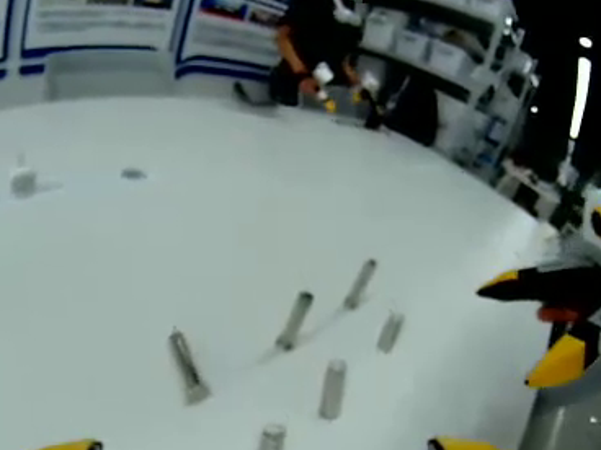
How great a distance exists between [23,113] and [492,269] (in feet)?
3.660

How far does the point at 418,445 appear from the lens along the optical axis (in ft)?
0.759

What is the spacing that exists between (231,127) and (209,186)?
38.3 cm

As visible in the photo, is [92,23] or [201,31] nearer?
[92,23]

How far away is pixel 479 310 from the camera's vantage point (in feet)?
1.500

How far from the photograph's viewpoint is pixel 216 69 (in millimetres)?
2299

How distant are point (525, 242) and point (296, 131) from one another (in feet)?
2.570

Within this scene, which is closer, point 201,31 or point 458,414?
point 458,414

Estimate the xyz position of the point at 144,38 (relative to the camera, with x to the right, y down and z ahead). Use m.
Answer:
(-0.916, -1.224, 1.801)

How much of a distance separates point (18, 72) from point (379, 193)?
6.506ft

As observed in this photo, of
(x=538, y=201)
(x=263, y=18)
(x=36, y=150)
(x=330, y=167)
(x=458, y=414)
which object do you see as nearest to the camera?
(x=458, y=414)

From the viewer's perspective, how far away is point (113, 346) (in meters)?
0.225

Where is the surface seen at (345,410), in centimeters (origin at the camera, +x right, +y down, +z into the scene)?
(3.9, 14.4, 24.5)

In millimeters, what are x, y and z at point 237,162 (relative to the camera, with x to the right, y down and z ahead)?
(-114, -119, 634)

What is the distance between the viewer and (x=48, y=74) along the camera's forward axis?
2.376 feet

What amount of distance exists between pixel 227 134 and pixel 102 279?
56.9cm

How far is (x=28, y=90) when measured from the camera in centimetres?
143.5

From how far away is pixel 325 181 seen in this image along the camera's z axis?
68.5 cm

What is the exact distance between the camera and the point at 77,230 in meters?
0.326

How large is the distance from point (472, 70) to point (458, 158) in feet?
2.456

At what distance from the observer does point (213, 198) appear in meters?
0.482

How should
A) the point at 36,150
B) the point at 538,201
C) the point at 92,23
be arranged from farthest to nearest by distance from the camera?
1. the point at 538,201
2. the point at 92,23
3. the point at 36,150
